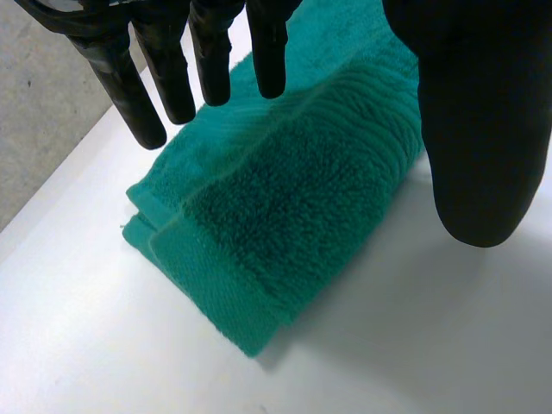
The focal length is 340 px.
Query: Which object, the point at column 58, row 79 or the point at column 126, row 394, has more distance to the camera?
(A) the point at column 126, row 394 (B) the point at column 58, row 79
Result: B
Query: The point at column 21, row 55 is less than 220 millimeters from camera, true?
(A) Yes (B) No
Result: B
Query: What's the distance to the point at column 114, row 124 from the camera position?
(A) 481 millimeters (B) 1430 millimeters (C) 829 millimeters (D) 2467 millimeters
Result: A
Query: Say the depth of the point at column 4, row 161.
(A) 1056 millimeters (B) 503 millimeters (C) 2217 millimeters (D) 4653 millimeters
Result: B
